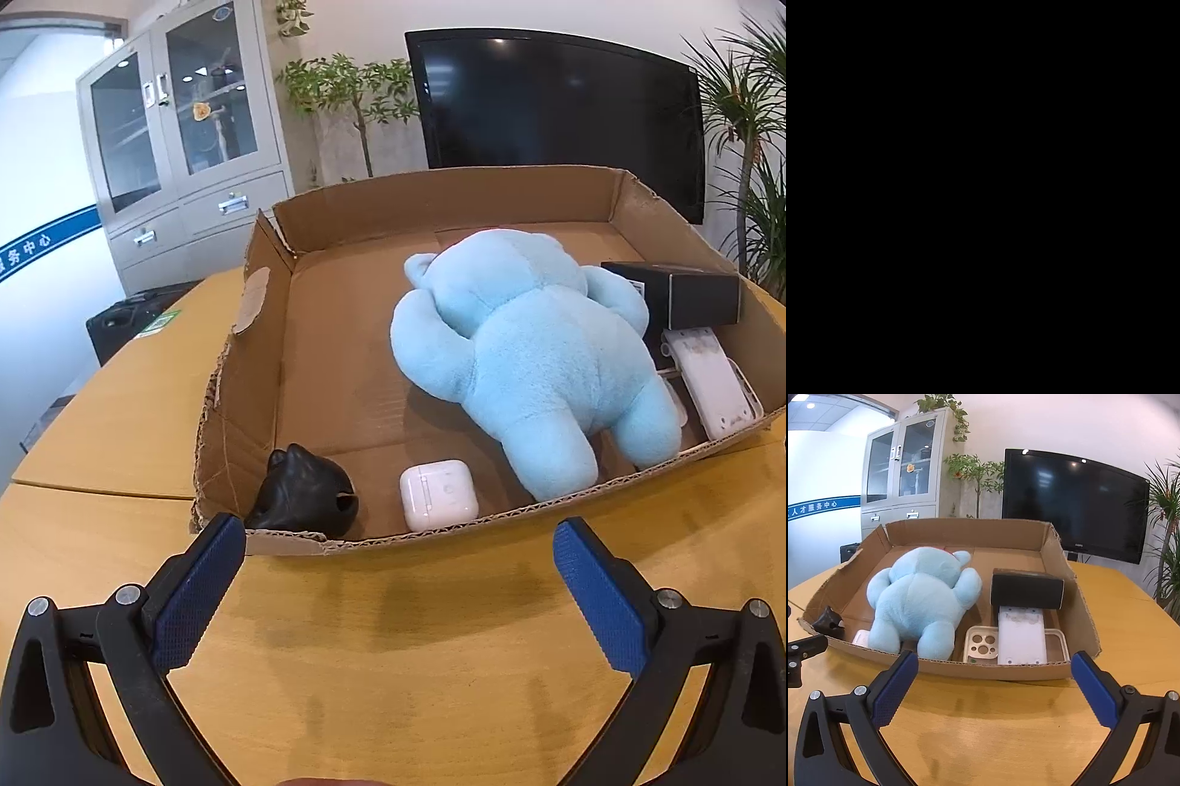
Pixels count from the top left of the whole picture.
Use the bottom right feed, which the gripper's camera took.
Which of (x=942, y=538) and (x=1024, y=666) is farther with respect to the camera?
(x=942, y=538)

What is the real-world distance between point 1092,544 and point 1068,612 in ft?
3.804

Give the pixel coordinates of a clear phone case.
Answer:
[980,645]

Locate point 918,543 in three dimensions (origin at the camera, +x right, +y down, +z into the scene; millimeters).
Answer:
(-180, -128, 479)

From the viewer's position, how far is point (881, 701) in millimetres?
63

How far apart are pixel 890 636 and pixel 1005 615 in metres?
0.162

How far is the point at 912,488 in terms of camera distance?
3.887 feet

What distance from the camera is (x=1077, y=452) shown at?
1026 millimetres

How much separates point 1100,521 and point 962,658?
132.8cm

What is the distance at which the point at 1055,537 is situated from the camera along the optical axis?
0.365 m

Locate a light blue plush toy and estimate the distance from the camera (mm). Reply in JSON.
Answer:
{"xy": [920, 598], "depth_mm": 230}

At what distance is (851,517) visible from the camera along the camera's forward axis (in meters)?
1.278

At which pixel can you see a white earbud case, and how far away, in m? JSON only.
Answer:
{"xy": [861, 637], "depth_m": 0.237}

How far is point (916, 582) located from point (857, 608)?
0.198 metres

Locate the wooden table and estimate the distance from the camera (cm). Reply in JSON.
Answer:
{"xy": [1146, 623], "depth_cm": 38.2}

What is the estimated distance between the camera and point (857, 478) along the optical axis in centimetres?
117.2

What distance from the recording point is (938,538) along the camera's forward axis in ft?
1.548

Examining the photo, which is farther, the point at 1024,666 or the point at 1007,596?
the point at 1007,596

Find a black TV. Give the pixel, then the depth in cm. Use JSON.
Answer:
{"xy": [1074, 502], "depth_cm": 107.0}

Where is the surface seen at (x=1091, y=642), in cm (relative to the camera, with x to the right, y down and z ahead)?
(13.4, 6.6, 19.7)

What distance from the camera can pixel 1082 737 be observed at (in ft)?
0.485

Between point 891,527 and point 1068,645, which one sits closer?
point 1068,645

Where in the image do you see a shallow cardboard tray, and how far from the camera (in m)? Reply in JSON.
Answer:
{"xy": [1017, 672], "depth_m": 0.191}
